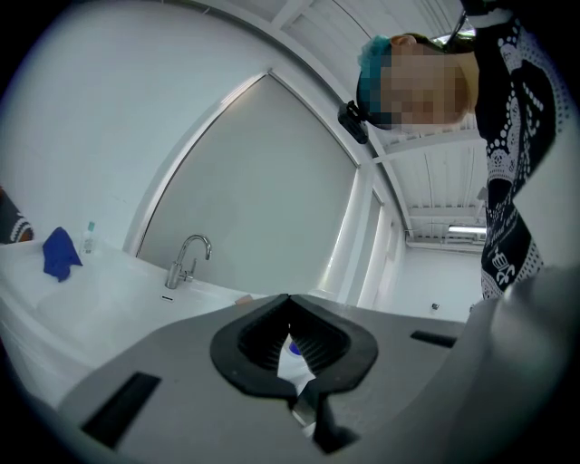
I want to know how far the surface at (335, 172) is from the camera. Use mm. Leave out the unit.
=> 1448
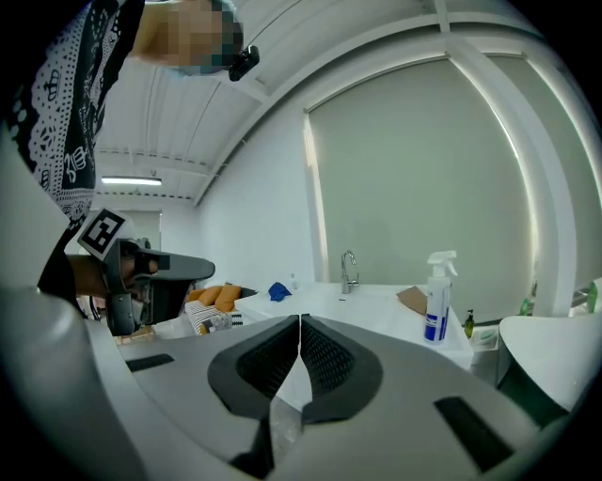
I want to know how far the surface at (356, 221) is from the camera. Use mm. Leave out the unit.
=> 990
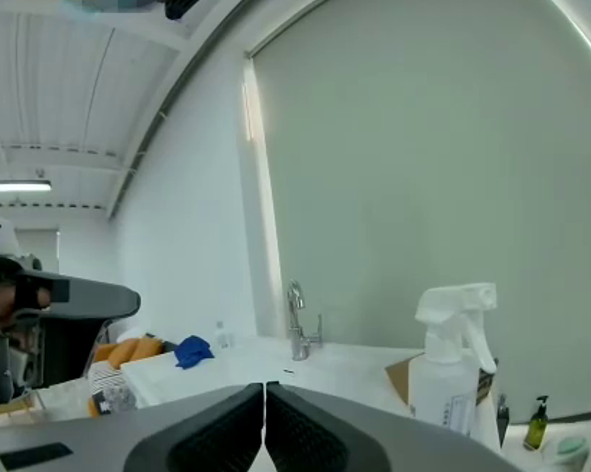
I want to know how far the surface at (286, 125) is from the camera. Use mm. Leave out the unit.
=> 1084
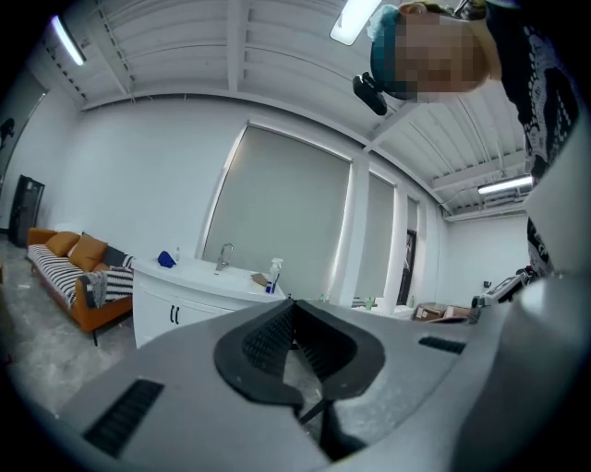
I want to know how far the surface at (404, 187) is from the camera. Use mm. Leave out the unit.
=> 2113
